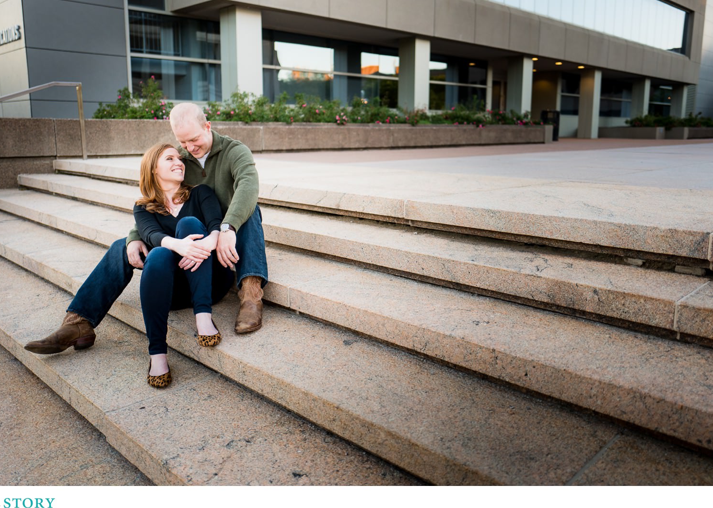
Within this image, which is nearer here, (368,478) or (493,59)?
(368,478)

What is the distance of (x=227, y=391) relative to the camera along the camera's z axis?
10.1 feet

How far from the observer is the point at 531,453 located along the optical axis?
2141mm

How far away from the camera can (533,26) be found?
77.5ft

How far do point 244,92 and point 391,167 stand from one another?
8395mm

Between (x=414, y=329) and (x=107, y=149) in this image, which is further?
(x=107, y=149)

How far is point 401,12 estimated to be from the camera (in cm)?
1883

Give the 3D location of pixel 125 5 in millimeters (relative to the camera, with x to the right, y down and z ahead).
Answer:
(-6293, -6773, 15816)

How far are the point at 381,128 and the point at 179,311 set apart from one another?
38.0ft

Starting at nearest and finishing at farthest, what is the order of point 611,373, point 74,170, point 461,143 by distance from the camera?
point 611,373 < point 74,170 < point 461,143

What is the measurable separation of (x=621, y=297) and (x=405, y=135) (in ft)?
43.0

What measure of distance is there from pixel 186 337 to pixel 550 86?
30305 millimetres

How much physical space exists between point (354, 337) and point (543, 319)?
1002mm

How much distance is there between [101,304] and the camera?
3.50m

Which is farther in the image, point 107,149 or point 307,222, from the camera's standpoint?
point 107,149

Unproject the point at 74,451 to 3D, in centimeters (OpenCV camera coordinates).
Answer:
(-140, 97, 291)

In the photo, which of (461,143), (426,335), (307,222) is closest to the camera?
(426,335)

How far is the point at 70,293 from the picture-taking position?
4663 millimetres

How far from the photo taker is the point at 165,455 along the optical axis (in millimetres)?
2531

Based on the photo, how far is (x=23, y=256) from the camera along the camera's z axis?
545 cm

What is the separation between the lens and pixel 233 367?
3.07m

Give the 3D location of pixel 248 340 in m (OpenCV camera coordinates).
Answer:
(-0.60, 0.48, 3.23)

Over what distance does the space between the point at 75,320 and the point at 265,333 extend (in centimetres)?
116
